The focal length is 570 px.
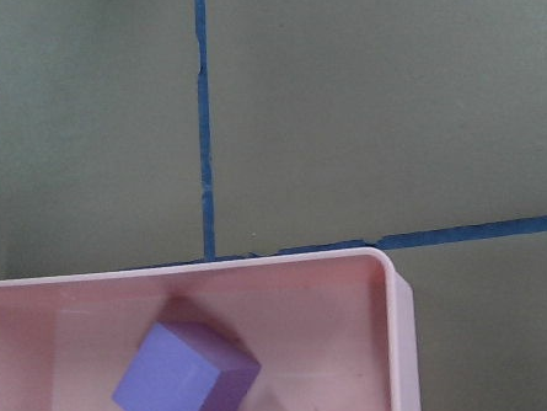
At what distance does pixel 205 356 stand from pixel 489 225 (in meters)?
0.206

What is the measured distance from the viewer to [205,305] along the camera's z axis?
0.442 meters

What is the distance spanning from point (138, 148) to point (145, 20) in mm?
120

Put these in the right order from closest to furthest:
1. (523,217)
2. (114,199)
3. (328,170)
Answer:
(523,217)
(328,170)
(114,199)

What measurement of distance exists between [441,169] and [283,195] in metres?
0.120

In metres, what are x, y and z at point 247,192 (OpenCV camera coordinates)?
(-0.020, -0.010, 0.448)

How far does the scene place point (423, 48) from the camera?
1.347 ft

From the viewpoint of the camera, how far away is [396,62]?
0.417 meters

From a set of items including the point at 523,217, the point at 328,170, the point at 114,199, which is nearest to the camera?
the point at 523,217

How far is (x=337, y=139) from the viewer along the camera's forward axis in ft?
1.395

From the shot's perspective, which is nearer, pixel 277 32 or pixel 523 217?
pixel 523 217

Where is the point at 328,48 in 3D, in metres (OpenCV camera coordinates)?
(0.043, -0.122, 0.442)

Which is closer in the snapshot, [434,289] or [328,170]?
[434,289]

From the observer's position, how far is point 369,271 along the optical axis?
0.349 metres

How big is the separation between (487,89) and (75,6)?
1.300 ft

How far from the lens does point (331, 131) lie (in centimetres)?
42.9

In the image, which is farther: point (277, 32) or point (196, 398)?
point (277, 32)

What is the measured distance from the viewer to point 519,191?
365 mm

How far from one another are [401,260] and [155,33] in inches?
11.78

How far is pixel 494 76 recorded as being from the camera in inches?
15.16

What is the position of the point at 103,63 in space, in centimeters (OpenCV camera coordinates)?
(-15.4, -13.0, 53.4)

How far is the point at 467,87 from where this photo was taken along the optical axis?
0.392m

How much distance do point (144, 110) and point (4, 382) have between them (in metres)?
0.243
